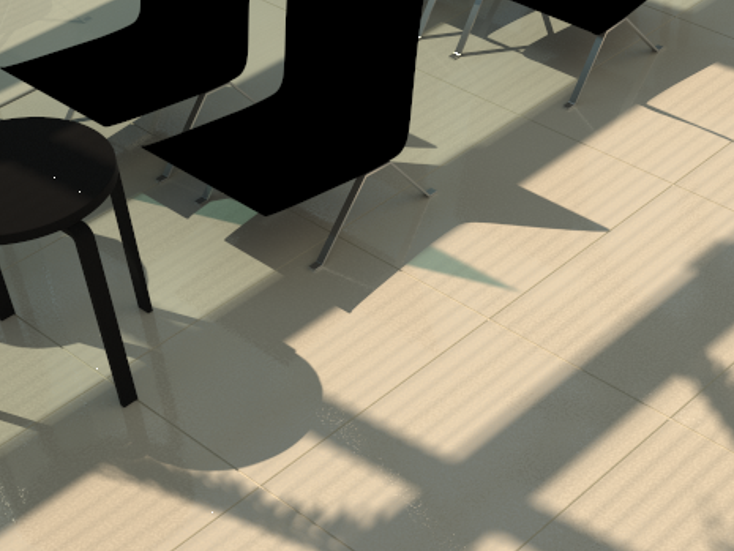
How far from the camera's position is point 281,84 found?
19.5 ft

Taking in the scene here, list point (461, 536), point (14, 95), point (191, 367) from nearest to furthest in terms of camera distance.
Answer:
point (461, 536) → point (191, 367) → point (14, 95)

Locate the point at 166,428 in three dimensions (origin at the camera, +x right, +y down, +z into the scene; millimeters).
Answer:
(-688, 526, 4758)

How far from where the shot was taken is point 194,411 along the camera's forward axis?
4819 mm

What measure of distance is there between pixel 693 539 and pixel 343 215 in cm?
196

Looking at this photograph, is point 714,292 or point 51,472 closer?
point 51,472

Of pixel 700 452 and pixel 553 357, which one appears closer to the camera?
pixel 700 452

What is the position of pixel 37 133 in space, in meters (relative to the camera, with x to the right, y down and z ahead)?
(-1.09, -0.45, 4.83)

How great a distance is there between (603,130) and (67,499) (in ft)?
9.40

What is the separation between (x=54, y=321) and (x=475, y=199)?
174 cm

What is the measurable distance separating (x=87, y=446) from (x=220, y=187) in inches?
44.5

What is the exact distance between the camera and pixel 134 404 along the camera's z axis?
487cm

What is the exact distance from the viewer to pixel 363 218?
5664 mm

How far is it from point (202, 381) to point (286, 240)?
86 cm

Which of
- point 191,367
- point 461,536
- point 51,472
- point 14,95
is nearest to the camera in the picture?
point 461,536

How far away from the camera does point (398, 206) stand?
5.72 metres

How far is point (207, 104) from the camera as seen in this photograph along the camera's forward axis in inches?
254

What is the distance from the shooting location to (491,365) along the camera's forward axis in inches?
193

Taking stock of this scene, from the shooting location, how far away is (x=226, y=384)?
4.92 metres

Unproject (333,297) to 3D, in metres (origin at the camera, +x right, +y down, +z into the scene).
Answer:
(-0.12, 0.09, 5.27)

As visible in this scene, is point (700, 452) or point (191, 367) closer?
point (700, 452)

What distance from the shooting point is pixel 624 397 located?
4716 mm

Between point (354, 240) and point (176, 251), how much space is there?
0.70m
